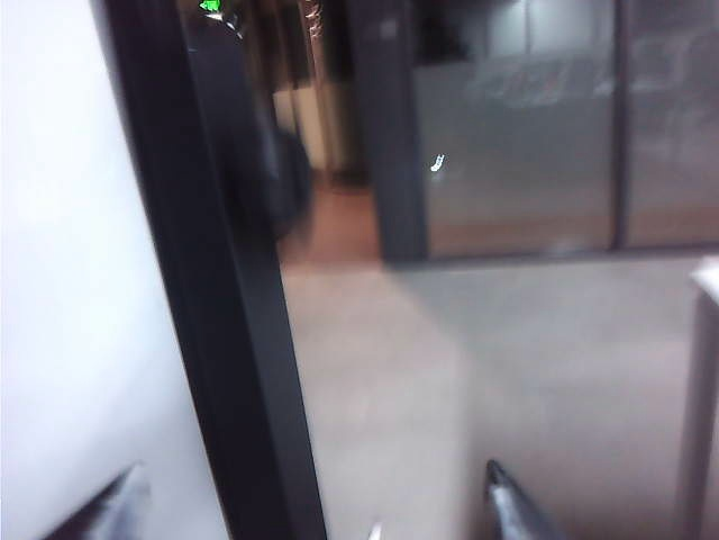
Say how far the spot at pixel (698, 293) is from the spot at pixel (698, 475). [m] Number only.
0.37
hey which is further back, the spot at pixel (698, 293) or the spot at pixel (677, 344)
spot at pixel (677, 344)
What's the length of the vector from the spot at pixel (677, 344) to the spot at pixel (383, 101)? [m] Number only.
1.70
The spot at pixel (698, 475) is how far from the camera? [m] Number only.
0.91
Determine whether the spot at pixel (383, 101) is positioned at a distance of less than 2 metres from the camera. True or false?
False.
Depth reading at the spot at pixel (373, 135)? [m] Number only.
2.68
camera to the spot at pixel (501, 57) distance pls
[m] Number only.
2.43
